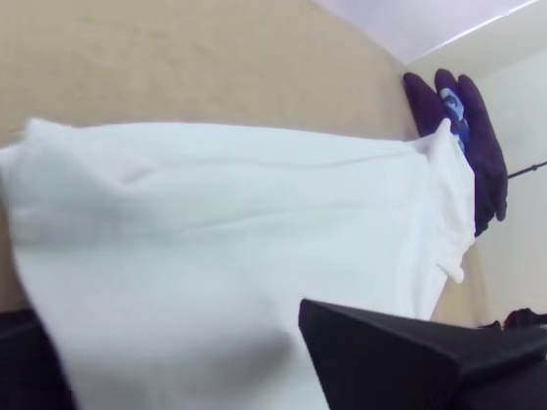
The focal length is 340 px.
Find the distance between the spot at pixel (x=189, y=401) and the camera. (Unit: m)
0.098
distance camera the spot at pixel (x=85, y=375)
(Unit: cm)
7.6
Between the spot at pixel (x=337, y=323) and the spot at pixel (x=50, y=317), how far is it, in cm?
8.0
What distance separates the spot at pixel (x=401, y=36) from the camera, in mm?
874
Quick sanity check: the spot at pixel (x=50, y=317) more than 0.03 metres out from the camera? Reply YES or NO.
YES
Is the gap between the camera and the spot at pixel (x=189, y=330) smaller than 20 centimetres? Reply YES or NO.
YES
